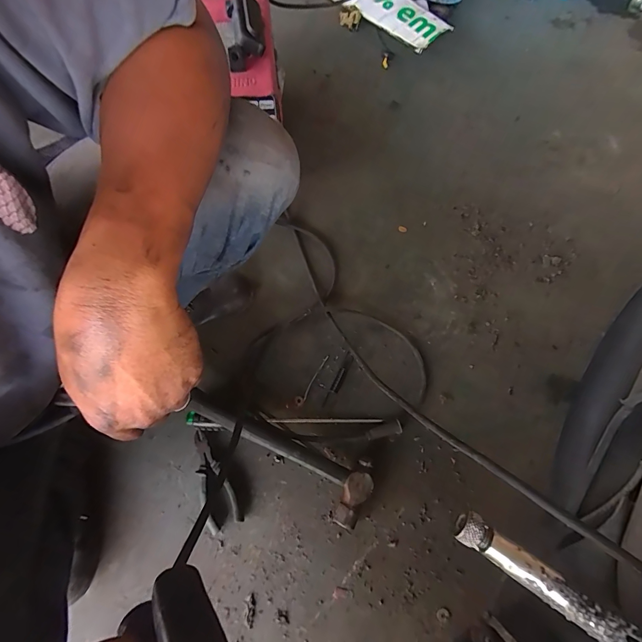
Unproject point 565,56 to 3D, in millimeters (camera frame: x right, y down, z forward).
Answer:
(636, -687, 932)

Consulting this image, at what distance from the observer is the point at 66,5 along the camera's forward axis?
0.19 metres

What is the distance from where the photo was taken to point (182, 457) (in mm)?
608

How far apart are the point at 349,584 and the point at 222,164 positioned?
0.61 m

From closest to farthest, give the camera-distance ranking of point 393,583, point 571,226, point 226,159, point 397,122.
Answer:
point 226,159 → point 393,583 → point 571,226 → point 397,122

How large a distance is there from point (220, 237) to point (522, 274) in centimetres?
62.6

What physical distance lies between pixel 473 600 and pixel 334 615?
8.31 inches

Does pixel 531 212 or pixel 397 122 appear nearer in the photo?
pixel 531 212

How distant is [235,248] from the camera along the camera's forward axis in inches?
14.29

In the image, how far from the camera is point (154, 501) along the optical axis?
0.58m

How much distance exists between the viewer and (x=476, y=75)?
873 mm

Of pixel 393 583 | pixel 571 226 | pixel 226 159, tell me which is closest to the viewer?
pixel 226 159

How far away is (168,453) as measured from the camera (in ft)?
1.99

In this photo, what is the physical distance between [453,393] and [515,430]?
0.379 feet

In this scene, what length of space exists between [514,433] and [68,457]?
68.6cm

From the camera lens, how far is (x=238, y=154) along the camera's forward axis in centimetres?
30.6

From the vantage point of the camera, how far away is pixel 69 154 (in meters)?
0.36

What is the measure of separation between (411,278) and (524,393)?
29.3 cm

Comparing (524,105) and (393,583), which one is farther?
(524,105)

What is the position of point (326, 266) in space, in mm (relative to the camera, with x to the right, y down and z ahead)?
(11, -111, 725)

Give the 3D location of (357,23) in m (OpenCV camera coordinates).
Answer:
(0.093, -0.762, 0.917)

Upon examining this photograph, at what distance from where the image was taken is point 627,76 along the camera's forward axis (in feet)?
2.81

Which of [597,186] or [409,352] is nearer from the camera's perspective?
[409,352]
